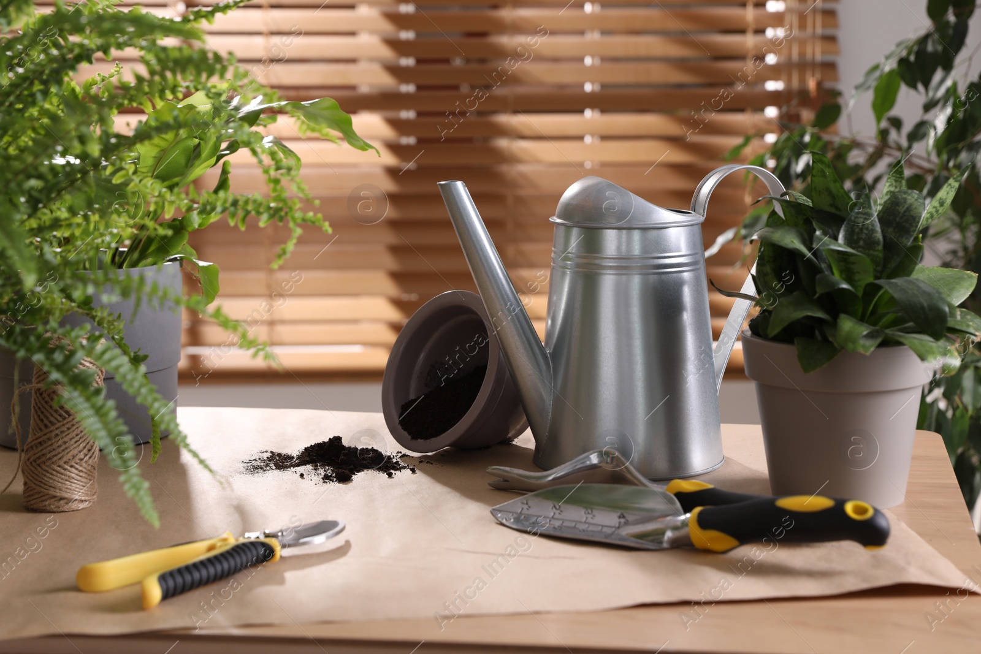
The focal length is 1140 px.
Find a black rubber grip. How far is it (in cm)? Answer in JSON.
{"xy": [789, 523], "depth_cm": 76.2}
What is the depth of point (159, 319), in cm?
100.4
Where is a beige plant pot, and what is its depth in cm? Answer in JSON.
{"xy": [837, 420], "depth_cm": 84.2}
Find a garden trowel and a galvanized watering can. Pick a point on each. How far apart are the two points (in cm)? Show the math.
Garden trowel: at (688, 528), depth ≈ 79.5 cm
Galvanized watering can: at (614, 327), depth ≈ 90.3 cm
Difference across the image ≈ 14.6 cm
Depth difference = 90.3 - 79.5 = 10.8 cm
Distance = sqrt(difference across the image^2 + depth difference^2) = sqrt(14.6^2 + 10.8^2) = 18.2 cm
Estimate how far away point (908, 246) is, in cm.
83.9
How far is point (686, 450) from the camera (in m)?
0.92
